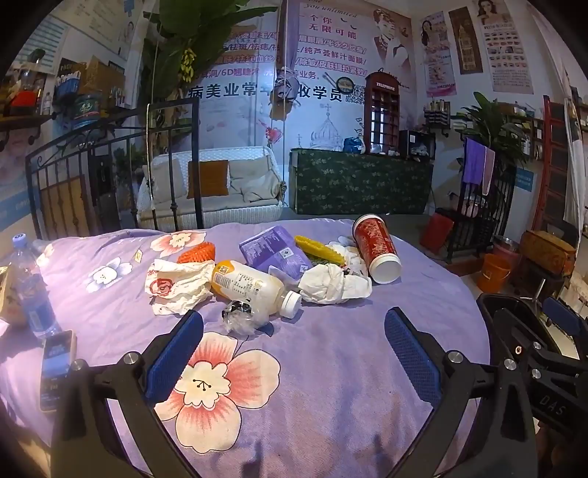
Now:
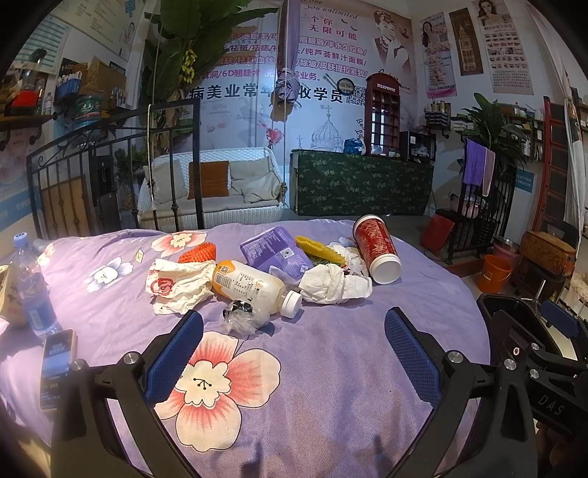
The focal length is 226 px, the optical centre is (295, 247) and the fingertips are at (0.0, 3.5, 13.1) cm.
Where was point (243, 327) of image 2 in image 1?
[242, 327]
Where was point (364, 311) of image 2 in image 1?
[363, 311]
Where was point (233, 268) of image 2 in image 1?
[232, 269]
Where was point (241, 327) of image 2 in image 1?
[240, 327]
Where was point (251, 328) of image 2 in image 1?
[250, 328]
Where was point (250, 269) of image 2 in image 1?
[249, 269]
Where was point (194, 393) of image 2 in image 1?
[193, 394]
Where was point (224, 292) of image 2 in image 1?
[223, 292]
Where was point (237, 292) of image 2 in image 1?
[237, 293]
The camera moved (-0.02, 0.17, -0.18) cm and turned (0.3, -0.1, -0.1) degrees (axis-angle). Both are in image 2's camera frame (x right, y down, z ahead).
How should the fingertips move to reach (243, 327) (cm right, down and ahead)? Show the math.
Match in image 1: (242, 327)
Lens distortion: small
Without the rotation = (242, 327) rotated by (-0.3, 0.1, 0.1) degrees = (242, 328)
Disparity in x = 242 − 243 = -1 px, too small to triangulate
Estimated depth ≈ 27.5 cm
Right of the camera ≈ -6.8 cm
Down from the camera ≈ 10.3 cm
From the fingertips = (right, down, depth) − fingertips = (-6.8, 10.3, 27.5) − (0.0, 3.5, 13.1) = (-6.8, 6.8, 14.4) cm
Would the fingertips close on that exact spot? no
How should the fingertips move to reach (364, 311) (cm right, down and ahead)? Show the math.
Match in image 1: (363, 311)
Lens distortion: small
Without the rotation = (363, 311) rotated by (-0.3, 0.1, 0.1) degrees = (363, 312)
Disparity in x = 363 − 364 = -1 px, too small to triangulate
Estimated depth ≈ 32.9 cm
Right of the camera ≈ 10.6 cm
Down from the camera ≈ 9.9 cm
From the fingertips = (right, down, depth) − fingertips = (10.6, 9.9, 32.9) − (0.0, 3.5, 13.1) = (10.6, 6.4, 19.8) cm
Would the fingertips close on that exact spot? no
